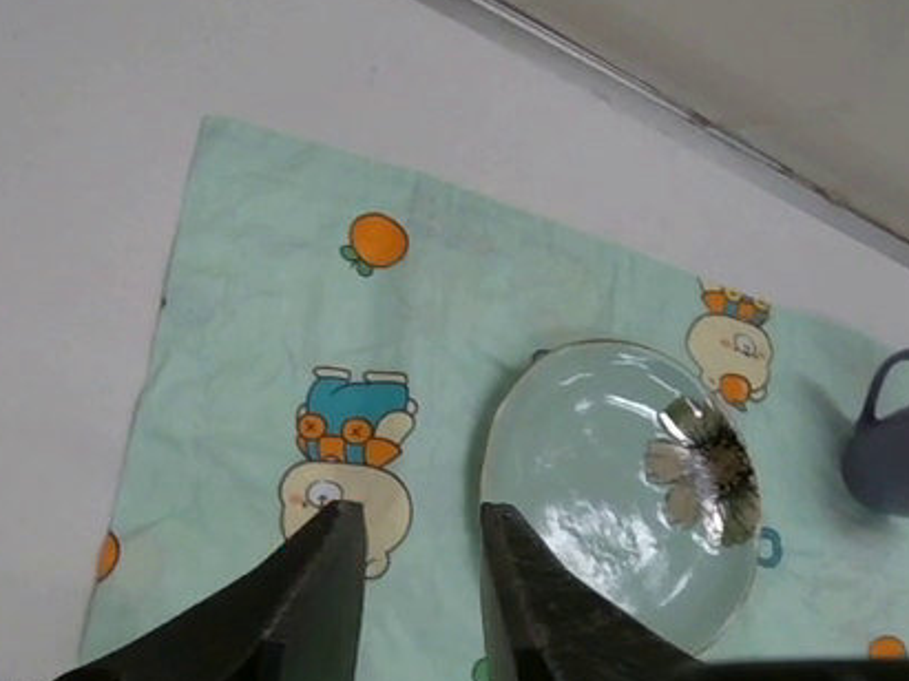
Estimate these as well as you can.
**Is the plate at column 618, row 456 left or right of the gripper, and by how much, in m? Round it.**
0.11 metres to the right, roughly.

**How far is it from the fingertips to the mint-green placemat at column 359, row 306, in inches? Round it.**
About 14 inches from the mint-green placemat at column 359, row 306.

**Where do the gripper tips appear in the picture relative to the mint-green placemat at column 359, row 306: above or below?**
In the picture, the gripper tips are below the mint-green placemat at column 359, row 306.

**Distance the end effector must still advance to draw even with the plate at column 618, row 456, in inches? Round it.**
9 inches along the approach axis.

